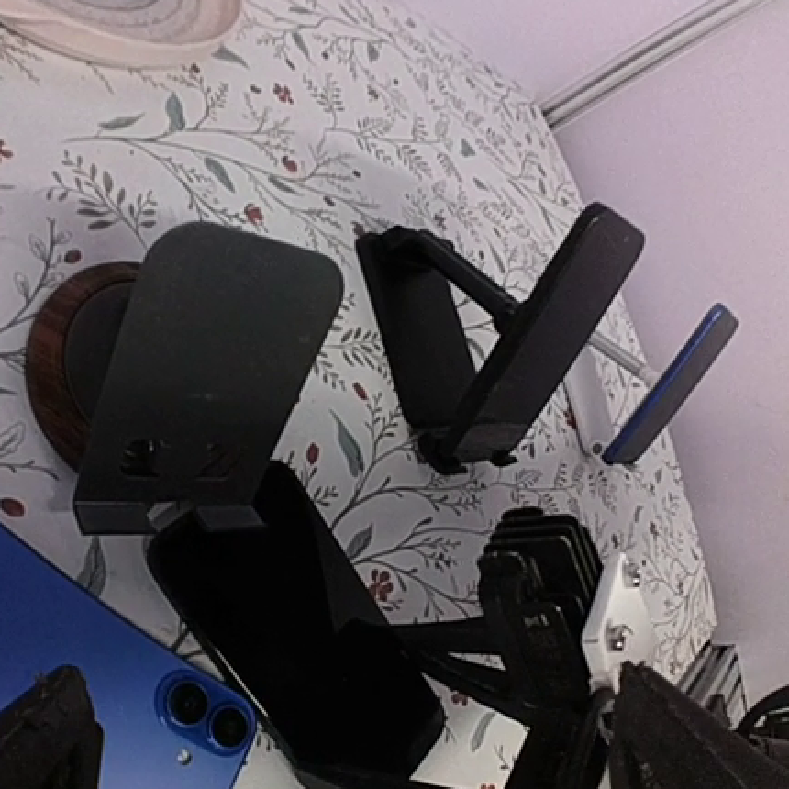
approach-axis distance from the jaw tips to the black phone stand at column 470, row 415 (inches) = 8
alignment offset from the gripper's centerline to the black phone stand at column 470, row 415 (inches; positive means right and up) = 2, -2
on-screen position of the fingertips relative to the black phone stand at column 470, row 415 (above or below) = below
